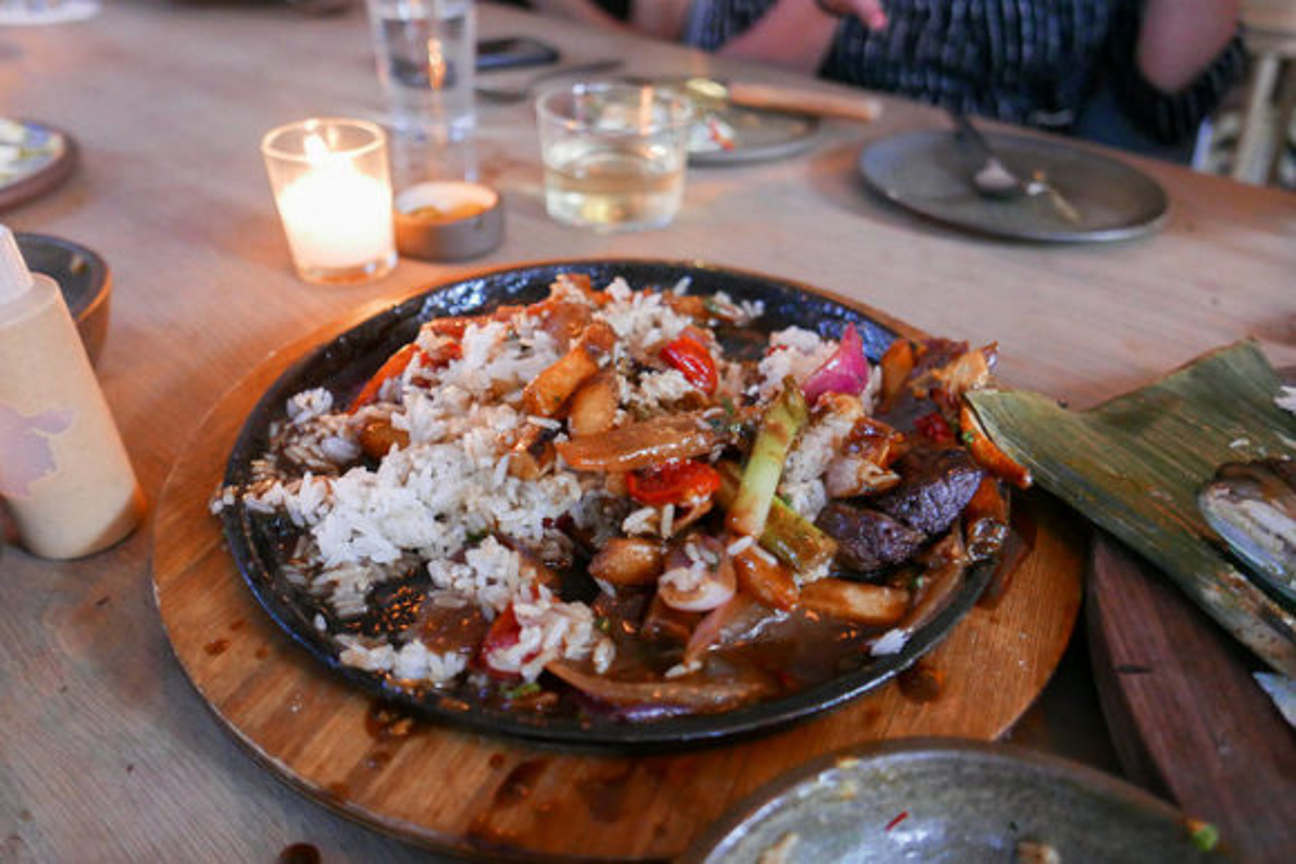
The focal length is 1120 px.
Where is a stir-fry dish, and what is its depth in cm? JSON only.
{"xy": [629, 503], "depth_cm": 37.2}
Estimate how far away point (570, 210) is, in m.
0.605
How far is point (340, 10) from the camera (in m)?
0.952
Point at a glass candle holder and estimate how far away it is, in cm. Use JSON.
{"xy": [334, 197], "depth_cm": 52.0}
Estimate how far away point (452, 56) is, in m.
0.694
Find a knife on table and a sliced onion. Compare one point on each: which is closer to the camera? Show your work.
Knife on table: pixel (785, 99), depth ≈ 71.6 cm
Sliced onion: pixel (662, 690), depth ≈ 32.1 cm
Depths: 32.1 < 71.6
Answer: sliced onion
